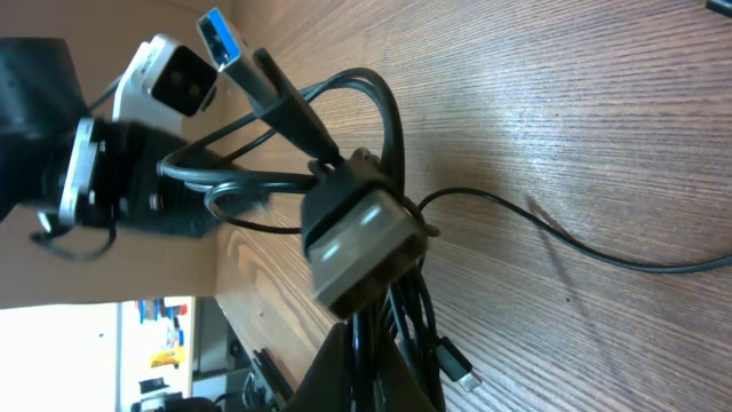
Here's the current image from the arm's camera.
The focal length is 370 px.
Comparing how far point (272, 53) and point (39, 369) are from the camera, the nearer is point (272, 53).
The range from the camera to point (200, 321) is 7 feet.
Of point (484, 291) and point (50, 379), the one nearer the lens is point (484, 291).
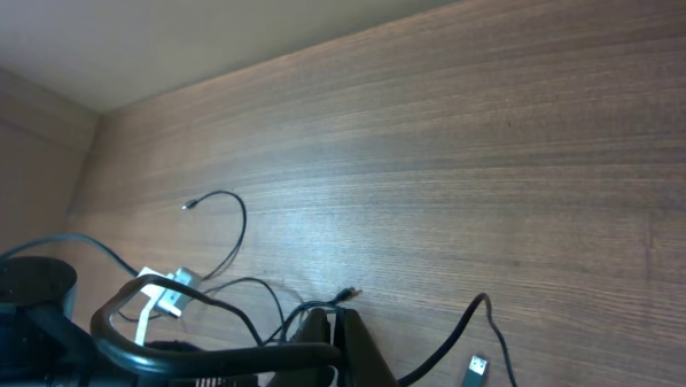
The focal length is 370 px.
Comparing how far point (437, 224) and point (4, 0) are from the camera, the nearer is point (437, 224).
The range from the camera to point (200, 223) is 2 feet.
Of point (188, 241) and point (390, 306), the one nearer the lens is point (390, 306).
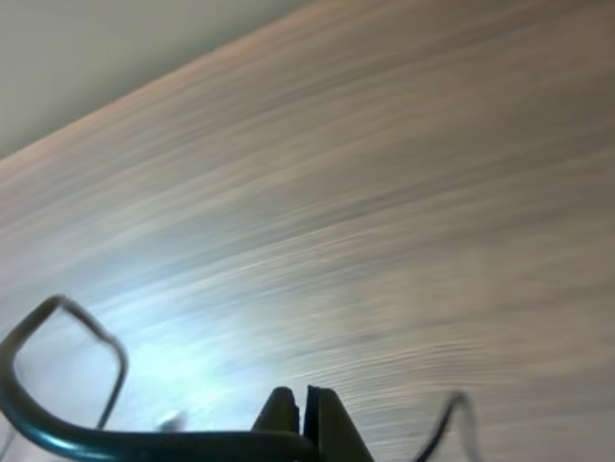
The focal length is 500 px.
Comparing how far point (282, 327) and point (69, 278) are from the camera, the nearer is point (282, 327).
Of point (183, 231) and point (582, 249), the one nearer the lens is point (582, 249).
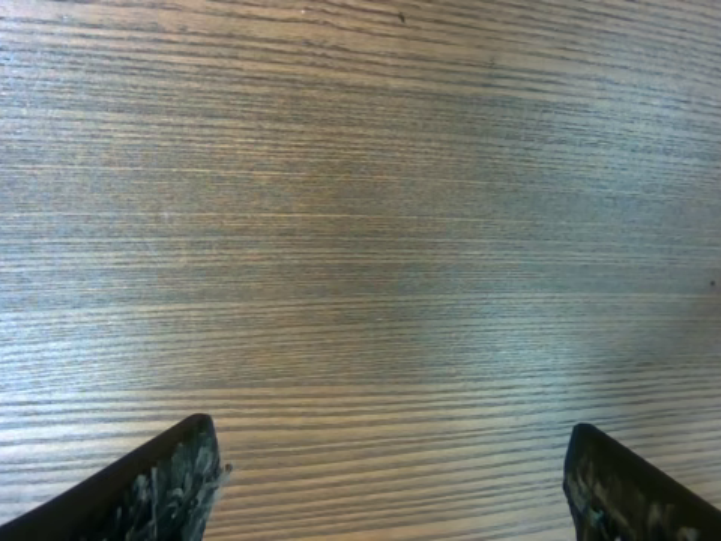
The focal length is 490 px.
Comparing how far point (663, 220) and point (580, 62) are from the camera, the nearer is point (580, 62).
Of point (589, 504) and point (520, 140), the one nearer the lens is point (589, 504).
